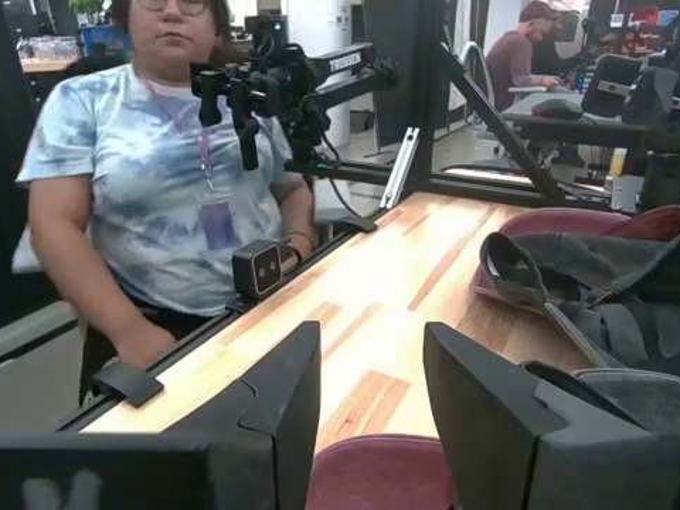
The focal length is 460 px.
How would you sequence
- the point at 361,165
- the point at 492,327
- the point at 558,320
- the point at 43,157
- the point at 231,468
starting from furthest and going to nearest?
the point at 361,165
the point at 43,157
the point at 492,327
the point at 558,320
the point at 231,468

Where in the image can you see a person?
[166, 184]

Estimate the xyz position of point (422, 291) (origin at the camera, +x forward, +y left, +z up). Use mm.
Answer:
(487, -87, -38)

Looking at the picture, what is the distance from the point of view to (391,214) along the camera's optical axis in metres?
0.70

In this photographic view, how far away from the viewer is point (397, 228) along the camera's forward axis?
647 mm

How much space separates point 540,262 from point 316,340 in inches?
16.57

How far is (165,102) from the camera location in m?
0.68

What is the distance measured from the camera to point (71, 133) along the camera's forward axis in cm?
63.2

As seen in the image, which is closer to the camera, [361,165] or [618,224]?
[618,224]

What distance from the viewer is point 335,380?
358mm

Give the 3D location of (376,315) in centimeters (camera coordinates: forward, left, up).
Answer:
(44.3, -3.4, -5.8)

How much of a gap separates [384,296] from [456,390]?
395 mm

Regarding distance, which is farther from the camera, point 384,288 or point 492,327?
point 384,288

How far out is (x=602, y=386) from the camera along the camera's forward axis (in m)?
0.28

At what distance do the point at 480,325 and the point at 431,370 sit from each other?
0.35m

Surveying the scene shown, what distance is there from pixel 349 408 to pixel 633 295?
0.28 meters

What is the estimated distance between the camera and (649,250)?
43.6 centimetres

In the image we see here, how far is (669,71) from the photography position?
1.524ft
